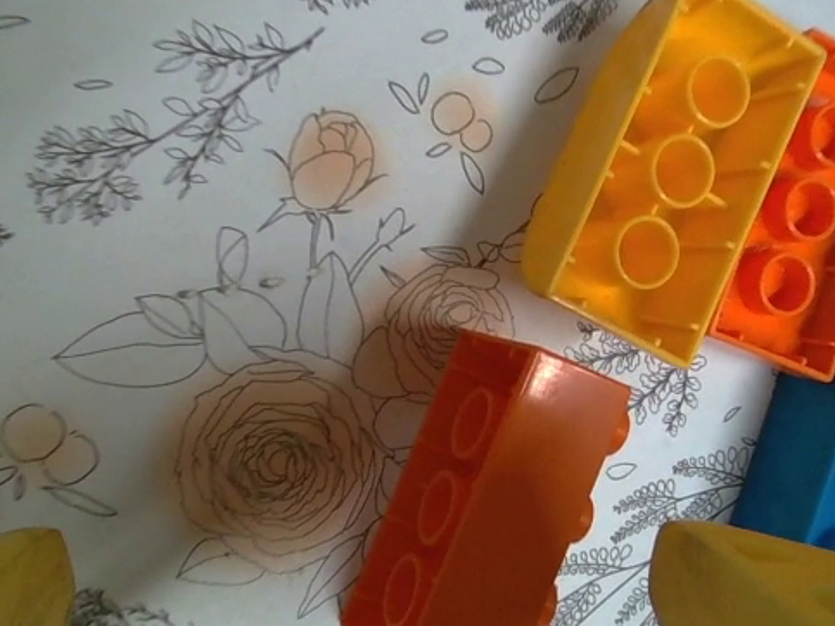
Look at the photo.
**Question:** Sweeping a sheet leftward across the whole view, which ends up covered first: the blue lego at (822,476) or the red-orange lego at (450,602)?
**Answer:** The blue lego.

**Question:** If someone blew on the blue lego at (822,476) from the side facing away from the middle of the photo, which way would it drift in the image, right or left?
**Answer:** Left.

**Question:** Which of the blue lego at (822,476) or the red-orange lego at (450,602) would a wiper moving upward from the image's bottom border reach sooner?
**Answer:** The red-orange lego.

